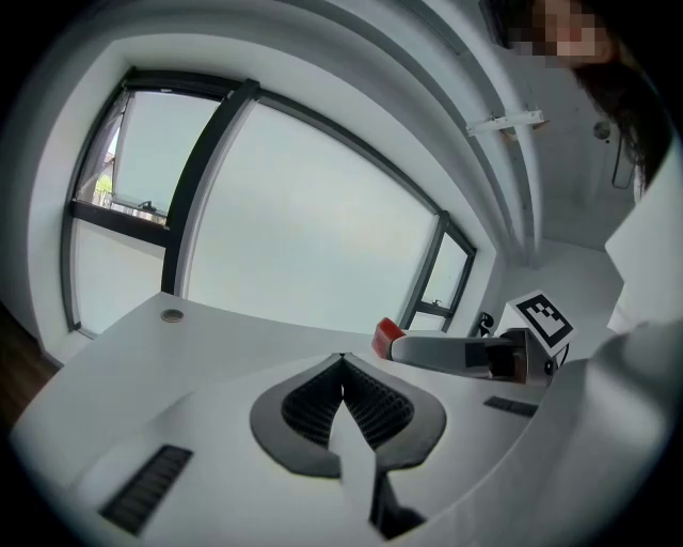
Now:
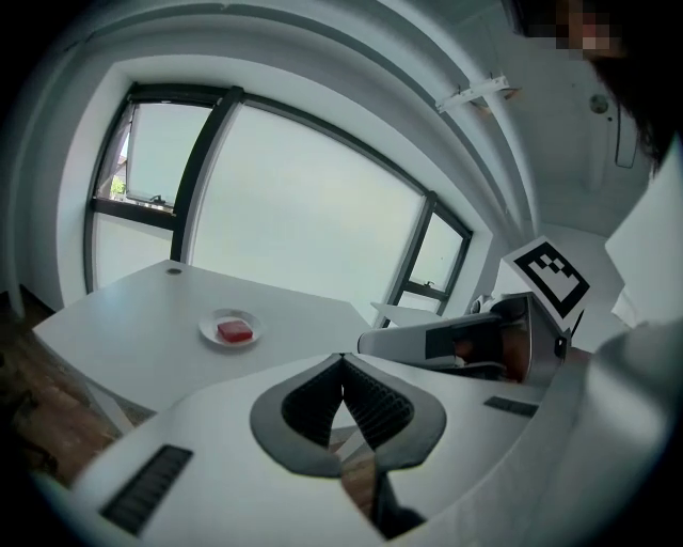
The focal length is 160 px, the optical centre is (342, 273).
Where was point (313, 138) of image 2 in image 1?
[335, 148]
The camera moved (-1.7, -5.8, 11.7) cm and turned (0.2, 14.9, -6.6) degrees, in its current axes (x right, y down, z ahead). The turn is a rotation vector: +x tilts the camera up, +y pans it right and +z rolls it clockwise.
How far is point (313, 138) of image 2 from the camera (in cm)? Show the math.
Match in image 1: (335, 148)
Lens distortion: too large to triangulate
Depth: about 66.6 cm
